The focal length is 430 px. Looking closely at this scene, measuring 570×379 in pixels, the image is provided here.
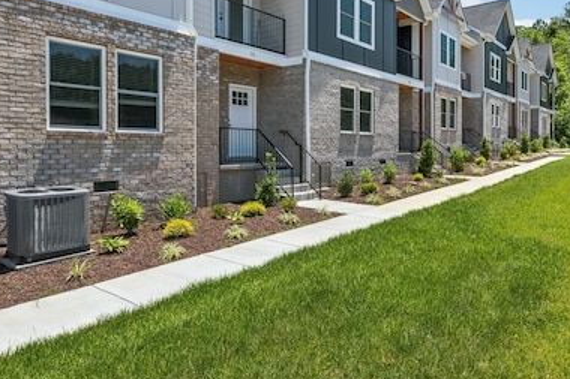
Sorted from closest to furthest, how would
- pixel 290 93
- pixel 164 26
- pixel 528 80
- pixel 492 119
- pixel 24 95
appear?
pixel 24 95
pixel 164 26
pixel 290 93
pixel 492 119
pixel 528 80

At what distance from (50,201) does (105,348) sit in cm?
381

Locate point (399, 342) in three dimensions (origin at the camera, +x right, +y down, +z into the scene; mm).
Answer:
(1070, 1395, 3960)

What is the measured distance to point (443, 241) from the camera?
714 cm

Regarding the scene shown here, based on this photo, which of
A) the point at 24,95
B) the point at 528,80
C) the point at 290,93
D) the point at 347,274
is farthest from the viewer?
the point at 528,80

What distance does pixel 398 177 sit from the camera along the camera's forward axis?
1683 cm

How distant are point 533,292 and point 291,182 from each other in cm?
837

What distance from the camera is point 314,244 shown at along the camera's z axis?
24.5 feet

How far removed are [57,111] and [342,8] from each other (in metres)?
9.77

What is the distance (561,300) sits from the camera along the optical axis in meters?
4.67

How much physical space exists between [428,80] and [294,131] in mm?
9607

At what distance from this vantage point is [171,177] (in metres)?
9.92

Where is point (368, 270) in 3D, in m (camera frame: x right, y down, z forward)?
(1.17, 1.10, 5.91)

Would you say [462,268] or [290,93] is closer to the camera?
[462,268]

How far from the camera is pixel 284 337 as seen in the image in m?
4.19

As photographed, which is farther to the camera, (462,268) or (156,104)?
(156,104)

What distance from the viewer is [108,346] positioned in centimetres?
432

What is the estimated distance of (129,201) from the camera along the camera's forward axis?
340 inches

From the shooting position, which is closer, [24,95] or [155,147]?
[24,95]

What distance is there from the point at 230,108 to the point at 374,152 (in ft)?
19.0

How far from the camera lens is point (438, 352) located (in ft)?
12.2

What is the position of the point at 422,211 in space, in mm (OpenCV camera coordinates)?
(3190, 518, 9651)

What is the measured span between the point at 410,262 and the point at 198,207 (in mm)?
6223
